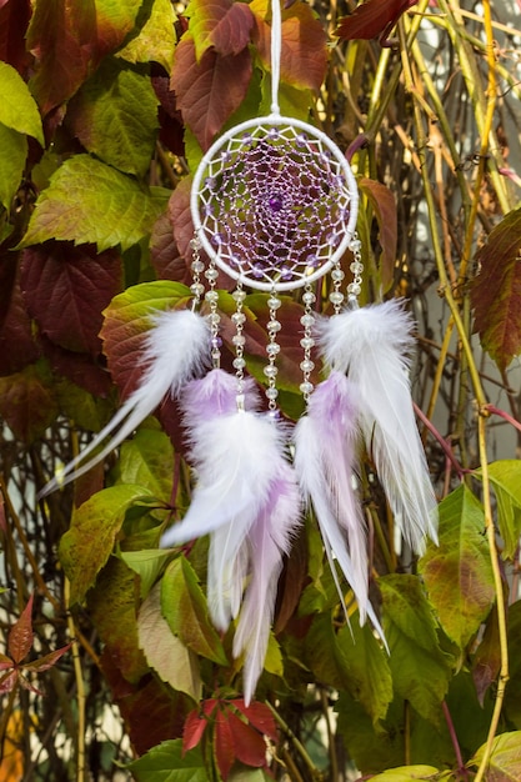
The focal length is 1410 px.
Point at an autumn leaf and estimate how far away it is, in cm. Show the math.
Pixel: (209, 88)
Edge pixels: (205, 150), (211, 49)
Size in pixels = √((211 - 205)² + (150 - 49)²) = 101 px
Actual size ≈ 5.8 cm
Depth = focal length · actual size / size in pixels = 1410 · 5.8 / 101 = 81.0 cm
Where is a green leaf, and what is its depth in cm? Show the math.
Pixel: (460, 567)
Edge pixels: (460, 486), (460, 647)
Size in pixels = 647 - 486 = 161 px
Actual size ≈ 9.4 cm
Depth = focal length · actual size / size in pixels = 1410 · 9.4 / 161 = 82.3 cm
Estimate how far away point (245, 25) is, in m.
0.803
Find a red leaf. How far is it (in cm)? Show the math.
Pixel: (385, 225)
Edge pixels: (374, 180), (387, 290)
Size in pixels = √((387 - 374)² + (290 - 180)²) = 111 px
Actual size ≈ 6.4 cm
Depth = focal length · actual size / size in pixels = 1410 · 6.4 / 111 = 81.3 cm
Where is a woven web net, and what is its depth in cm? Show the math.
Pixel: (274, 205)
Edge pixels: (272, 126), (279, 287)
Size in pixels = √((279 - 272)² + (287 - 126)²) = 161 px
Actual size ≈ 9.1 cm
Depth = focal length · actual size / size in pixels = 1410 · 9.1 / 161 = 79.7 cm
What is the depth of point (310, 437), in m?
0.760
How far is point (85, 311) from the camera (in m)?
0.862
